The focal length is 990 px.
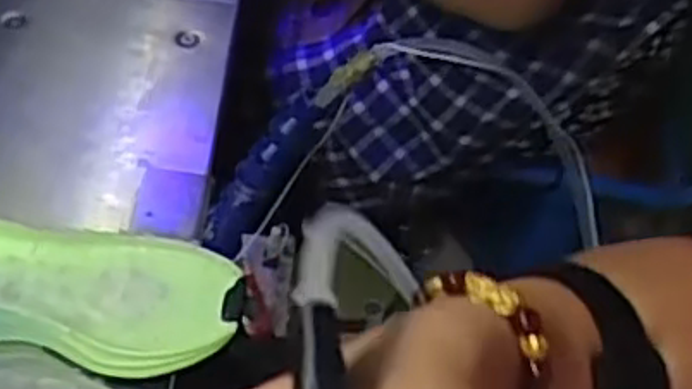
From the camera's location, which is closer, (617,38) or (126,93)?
(126,93)

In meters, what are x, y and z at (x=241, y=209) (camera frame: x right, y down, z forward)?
(-0.063, 0.009, 0.593)

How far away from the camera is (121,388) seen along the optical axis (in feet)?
1.895

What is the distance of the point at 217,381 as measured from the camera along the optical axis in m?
0.665

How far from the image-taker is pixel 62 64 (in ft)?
2.464

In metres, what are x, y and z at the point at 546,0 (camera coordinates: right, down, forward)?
(0.163, -0.158, 0.820)

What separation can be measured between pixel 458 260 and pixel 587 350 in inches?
38.89

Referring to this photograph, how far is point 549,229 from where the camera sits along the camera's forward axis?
3.812ft

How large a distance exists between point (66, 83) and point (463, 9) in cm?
33.5

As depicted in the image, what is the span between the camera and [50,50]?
75.9 cm

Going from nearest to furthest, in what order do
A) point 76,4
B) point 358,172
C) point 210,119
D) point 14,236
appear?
point 14,236 → point 210,119 → point 76,4 → point 358,172

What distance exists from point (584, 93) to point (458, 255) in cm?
42.3

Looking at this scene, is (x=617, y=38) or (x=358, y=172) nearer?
(x=617, y=38)

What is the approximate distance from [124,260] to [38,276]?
54 millimetres

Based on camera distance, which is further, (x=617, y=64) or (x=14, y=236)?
(x=617, y=64)

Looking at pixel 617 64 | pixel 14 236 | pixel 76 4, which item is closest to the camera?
pixel 14 236

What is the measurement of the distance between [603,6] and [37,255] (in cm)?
50.8

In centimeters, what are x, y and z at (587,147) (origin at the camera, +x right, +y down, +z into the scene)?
(23.5, -4.7, 99.0)

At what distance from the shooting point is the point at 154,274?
60.6cm

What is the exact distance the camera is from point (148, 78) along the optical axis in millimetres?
760

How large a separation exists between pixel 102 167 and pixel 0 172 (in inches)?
2.88

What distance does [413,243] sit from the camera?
127.0cm

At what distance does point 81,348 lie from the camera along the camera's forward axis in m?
0.566
